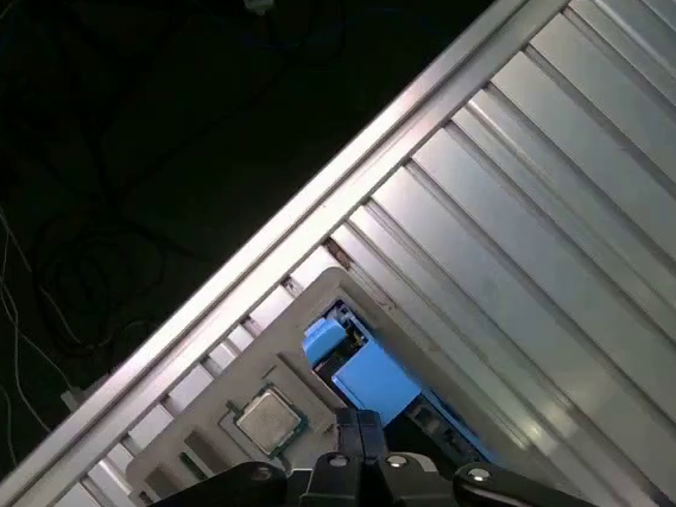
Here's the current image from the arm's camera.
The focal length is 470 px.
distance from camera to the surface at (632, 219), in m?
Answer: Roughly 0.329 m.
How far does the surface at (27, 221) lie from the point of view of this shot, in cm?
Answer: Approximately 116.2 cm.
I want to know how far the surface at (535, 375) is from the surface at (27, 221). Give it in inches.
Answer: 49.4 in or so.
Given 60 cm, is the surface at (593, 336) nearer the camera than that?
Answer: yes
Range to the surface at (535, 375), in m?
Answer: 0.328 m from the camera.
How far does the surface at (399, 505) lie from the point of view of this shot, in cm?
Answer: 9.2 cm from the camera.
